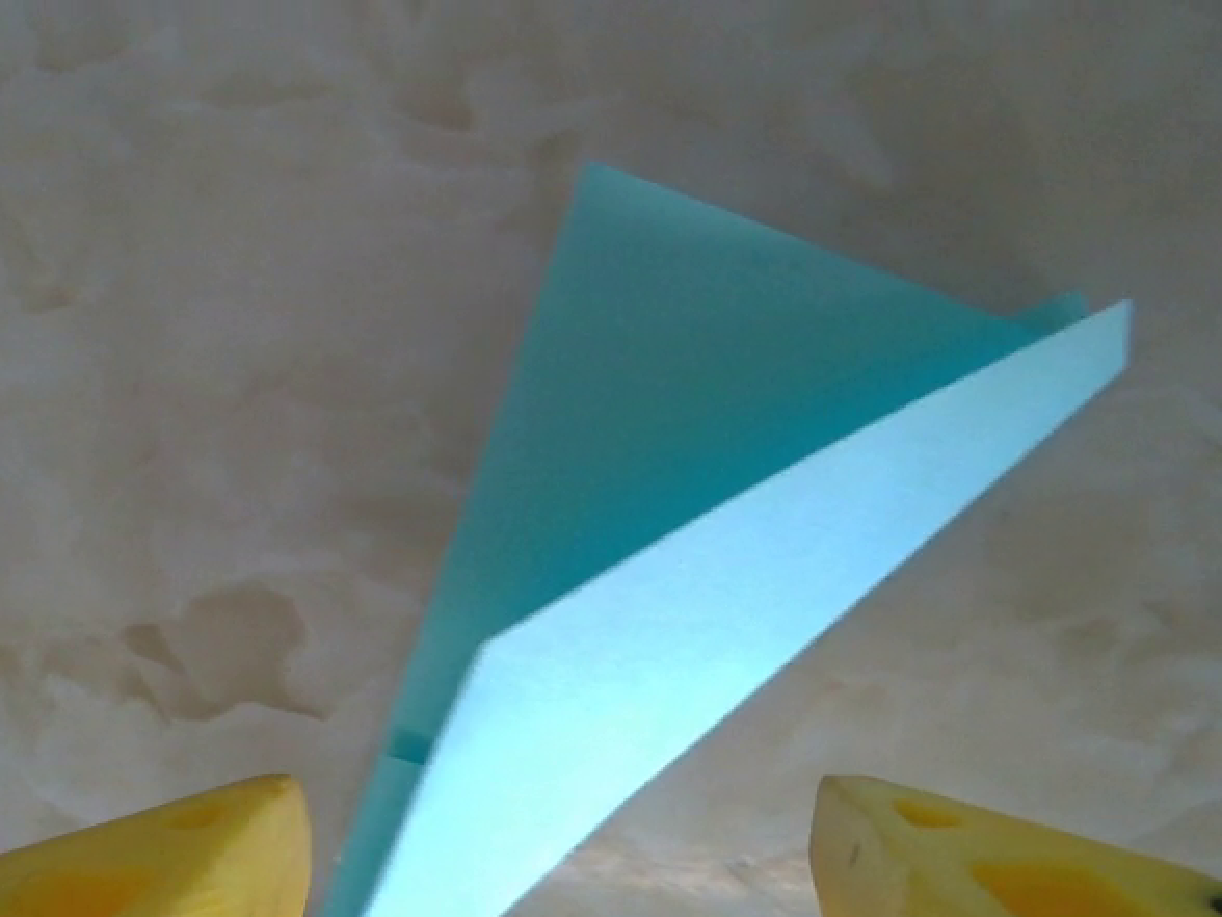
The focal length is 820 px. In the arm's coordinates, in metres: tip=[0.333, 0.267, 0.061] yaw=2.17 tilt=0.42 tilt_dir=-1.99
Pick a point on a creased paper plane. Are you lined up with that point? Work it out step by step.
Creased paper plane: at (749, 416)
Where the gripper would land: (609, 721)
Gap right in the picture: about 0.020 m
Gap up in the picture: about 0.047 m
Picture right, in the arm's axes = (cos(yaw), sin(yaw)) = (cos(2.17), sin(2.17)) = (-0.564, 0.826)
Picture up, in the arm's axes = (-sin(yaw), cos(yaw)) = (-0.826, -0.564)
Move = gap right * picture right + gap up * picture up = 0.020 * (-0.564, 0.826) + 0.047 * (-0.826, -0.564) = (-0.050, -0.010) m
New position = tip + move = (0.333, 0.267) + (-0.050, -0.010) = (0.283, 0.257) m
Distance to move = sqrt((-0.050)^2 + (-0.010)^2) = 0.051 m
Lined up (within 0.02 m)? 0.051 >= 0.02, so no
